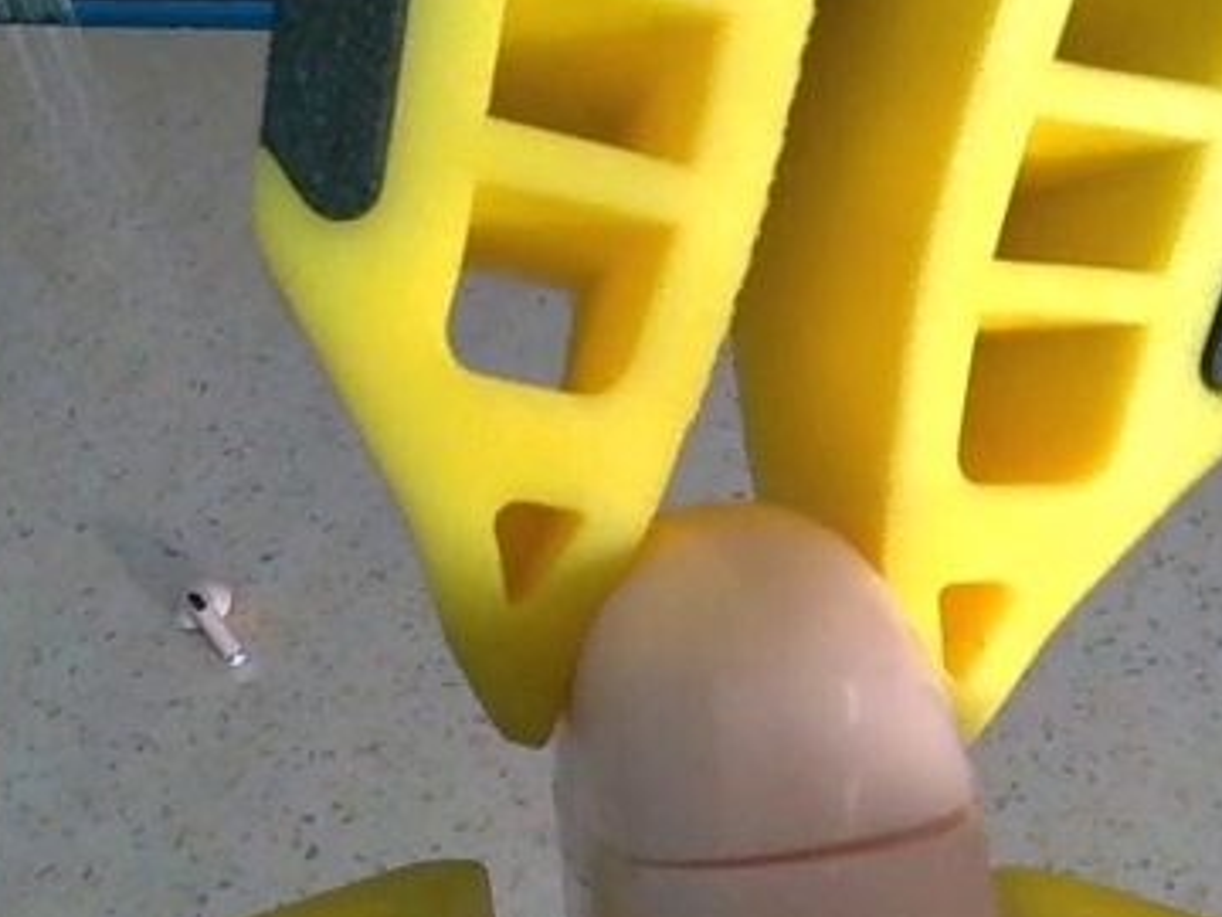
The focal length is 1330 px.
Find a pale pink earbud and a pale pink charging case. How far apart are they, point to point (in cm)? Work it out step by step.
Pale pink earbud: at (212, 623), depth ≈ 36.9 cm
Pale pink charging case: at (765, 898), depth ≈ 6.7 cm
Offset in the image plane ≈ 14.5 cm
Depth offset = 36.9 - 6.7 = 30.2 cm
Distance = √(offset in the image plane² + depth offset²) = √(14.5² + 30.2²) = 33.5 cm
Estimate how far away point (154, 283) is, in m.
0.528
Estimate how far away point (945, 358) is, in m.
0.076
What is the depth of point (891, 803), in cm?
6.8
